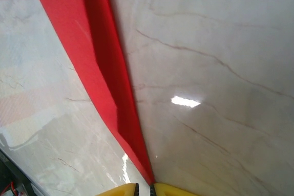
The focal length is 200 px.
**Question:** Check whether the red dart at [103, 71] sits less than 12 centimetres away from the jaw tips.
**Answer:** yes

